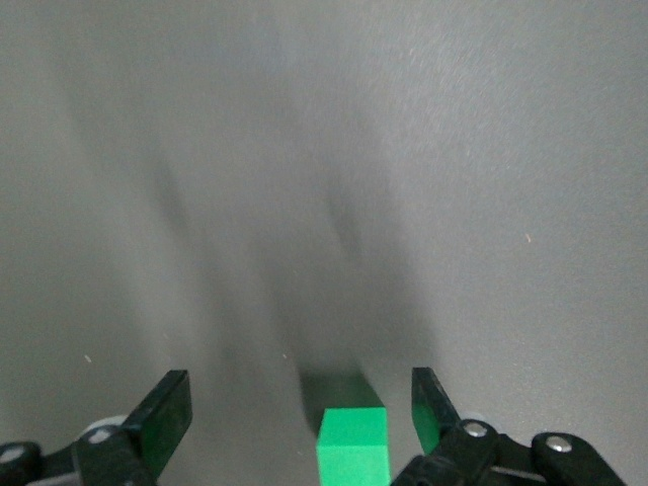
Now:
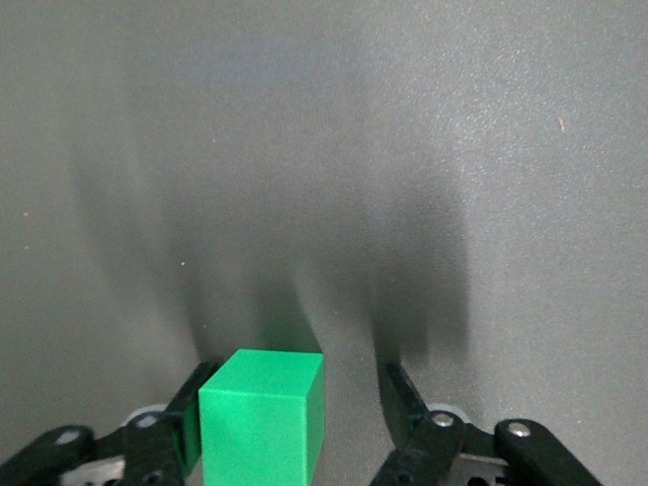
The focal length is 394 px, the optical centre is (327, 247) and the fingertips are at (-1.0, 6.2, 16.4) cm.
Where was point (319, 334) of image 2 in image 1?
[379, 390]
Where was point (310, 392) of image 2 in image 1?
[387, 441]
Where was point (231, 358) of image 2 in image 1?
[324, 417]
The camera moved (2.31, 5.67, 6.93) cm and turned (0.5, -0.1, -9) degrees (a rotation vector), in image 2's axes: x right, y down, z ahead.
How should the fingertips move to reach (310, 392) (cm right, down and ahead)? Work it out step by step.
Same point in image 1: (387, 441)
Lens distortion: small
With the camera's turn undone = (387, 441) rotated by (-0.5, 0.1, 9) degrees = (356, 452)
Shift in y = 452 - 392 = 60 px
Pixels from centre = 452 - 247 = 205 px
Depth = (focal length × move down - pixels from centre × move ahead) / shift = (394 × 5.67 - 205 × 6.93) / 60 = (2233.98 - 1420.65) / 60 = 813.33 / 60 = 13.6 cm
Right of the camera = (x - centre x) × depth / focal length = (310 - 327) × 13.6 / 394 = -0.6 cm
Down from the camera = (y - centre y) × depth / focal length = (392 - 247) × 13.6 / 394 = 5.0 cm
From the fingertips = (right, down, depth) - fingertips = (-0.6, 5.0, 13.6) - (-1.0, 6.2, 16.4) = (0.4, -1.2, -2.8) cm
Would closing now pinch that exact spot? maybe
